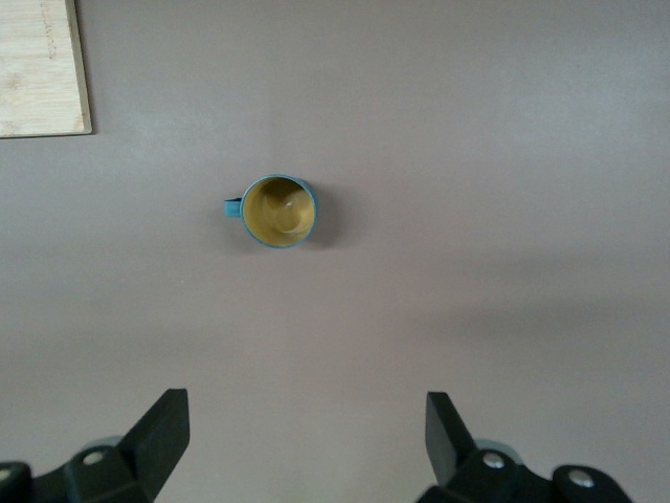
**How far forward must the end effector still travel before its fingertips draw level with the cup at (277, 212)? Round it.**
39 cm.

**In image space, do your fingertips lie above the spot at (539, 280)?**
No.

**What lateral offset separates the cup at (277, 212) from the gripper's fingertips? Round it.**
Left: 7 cm.

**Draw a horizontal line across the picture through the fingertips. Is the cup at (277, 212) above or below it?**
Above.

